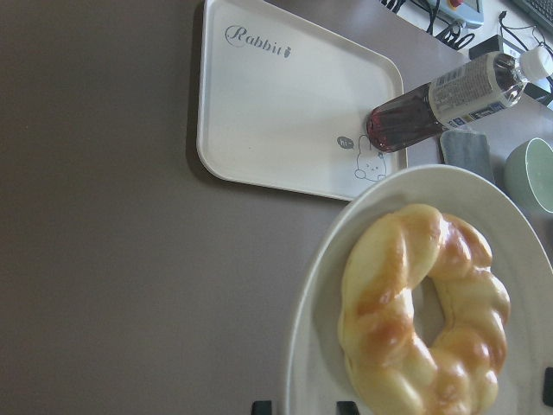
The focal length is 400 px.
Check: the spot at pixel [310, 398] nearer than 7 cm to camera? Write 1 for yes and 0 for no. 0
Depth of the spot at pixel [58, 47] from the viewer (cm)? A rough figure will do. 35 cm.
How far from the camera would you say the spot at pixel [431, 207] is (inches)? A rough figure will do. 7 in.
